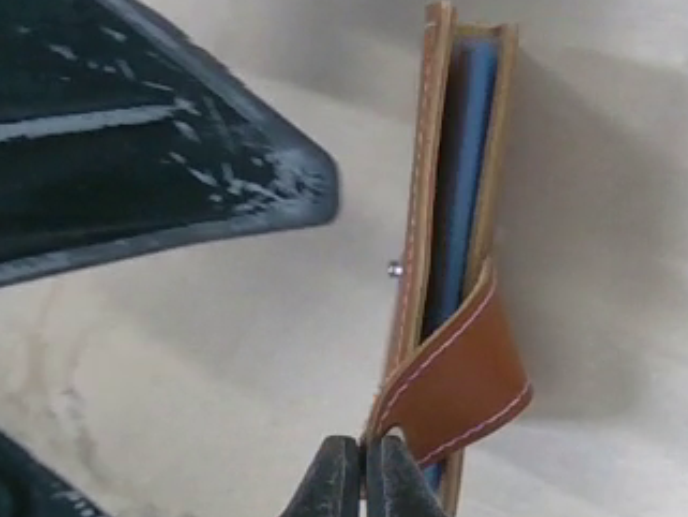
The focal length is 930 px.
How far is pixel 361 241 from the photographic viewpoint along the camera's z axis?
0.871 ft

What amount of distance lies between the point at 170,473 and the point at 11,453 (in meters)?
0.090

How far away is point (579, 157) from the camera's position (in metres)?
0.225

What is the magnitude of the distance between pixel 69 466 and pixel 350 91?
192 mm

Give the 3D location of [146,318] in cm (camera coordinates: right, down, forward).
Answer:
(-6.8, 2.1, 32.2)

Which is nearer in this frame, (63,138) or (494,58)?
(63,138)

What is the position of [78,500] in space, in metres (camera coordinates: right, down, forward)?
(-0.102, 0.093, 0.353)

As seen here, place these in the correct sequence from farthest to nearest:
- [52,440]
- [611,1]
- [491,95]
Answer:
[52,440] → [611,1] → [491,95]

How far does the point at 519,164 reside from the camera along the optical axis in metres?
0.235

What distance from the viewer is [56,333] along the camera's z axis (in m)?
0.352

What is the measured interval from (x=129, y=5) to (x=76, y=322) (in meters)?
0.209

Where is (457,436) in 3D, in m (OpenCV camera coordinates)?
(0.019, 0.031, 0.157)

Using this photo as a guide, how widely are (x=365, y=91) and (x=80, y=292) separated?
5.61 inches

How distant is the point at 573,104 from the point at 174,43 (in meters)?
0.104

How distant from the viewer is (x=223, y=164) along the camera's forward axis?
171 mm

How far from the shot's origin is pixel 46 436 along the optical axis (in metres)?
0.365

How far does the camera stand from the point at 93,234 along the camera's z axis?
0.543ft

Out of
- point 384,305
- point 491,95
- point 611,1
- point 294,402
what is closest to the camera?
point 491,95

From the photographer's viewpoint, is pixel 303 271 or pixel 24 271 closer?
pixel 24 271

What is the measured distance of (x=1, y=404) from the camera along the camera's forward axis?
380 mm

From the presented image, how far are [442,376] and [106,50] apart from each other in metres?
0.078

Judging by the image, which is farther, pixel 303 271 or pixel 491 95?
pixel 303 271

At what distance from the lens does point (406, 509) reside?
0.346 feet
